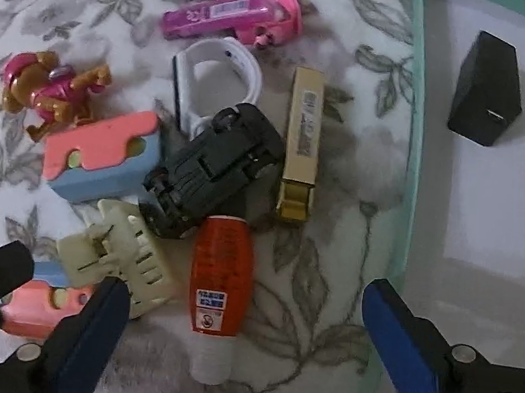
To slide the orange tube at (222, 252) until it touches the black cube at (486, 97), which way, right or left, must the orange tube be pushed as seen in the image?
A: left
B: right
B
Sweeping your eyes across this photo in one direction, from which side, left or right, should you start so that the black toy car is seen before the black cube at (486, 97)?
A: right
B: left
B
